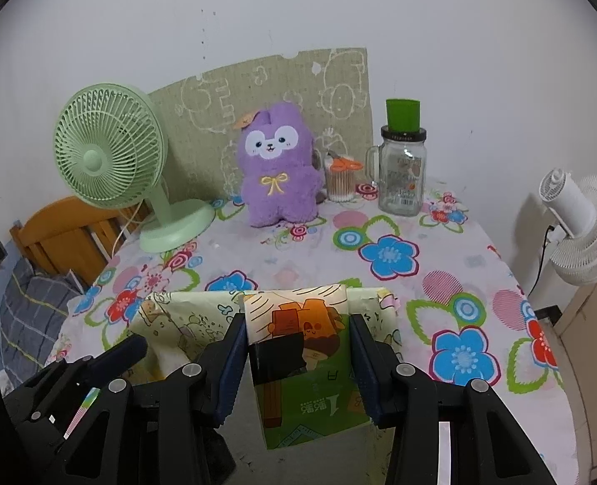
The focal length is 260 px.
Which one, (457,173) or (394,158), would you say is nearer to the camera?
(394,158)

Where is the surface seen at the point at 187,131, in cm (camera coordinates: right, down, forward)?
(-23.2, -23.7, 47.2)

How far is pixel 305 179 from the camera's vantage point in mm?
402

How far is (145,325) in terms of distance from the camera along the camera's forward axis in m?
0.17

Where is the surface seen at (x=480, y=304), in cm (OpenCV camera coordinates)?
(21.1, 6.9, 23.6)

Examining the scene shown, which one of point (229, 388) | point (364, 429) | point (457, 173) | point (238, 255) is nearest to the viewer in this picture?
point (229, 388)

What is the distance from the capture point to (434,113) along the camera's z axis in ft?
1.36

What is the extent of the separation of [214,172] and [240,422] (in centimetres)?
48.6

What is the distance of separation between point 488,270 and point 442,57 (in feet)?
1.32

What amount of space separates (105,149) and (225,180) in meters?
0.29

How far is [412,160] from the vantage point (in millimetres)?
340

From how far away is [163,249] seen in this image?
0.42 meters

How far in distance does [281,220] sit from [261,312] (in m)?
0.34

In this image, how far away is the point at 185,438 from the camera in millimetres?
45

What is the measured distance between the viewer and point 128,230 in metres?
0.58

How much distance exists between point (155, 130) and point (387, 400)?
381 millimetres

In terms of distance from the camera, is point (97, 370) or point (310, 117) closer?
point (97, 370)

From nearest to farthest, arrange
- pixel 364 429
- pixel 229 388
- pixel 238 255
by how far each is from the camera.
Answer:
pixel 229 388 < pixel 364 429 < pixel 238 255

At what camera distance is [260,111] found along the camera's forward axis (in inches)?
16.81

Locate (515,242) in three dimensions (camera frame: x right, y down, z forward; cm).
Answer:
(64.4, -1.2, 56.2)

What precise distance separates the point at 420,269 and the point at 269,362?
10.26 inches

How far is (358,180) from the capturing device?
1.481ft

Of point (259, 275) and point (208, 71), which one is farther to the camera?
point (208, 71)
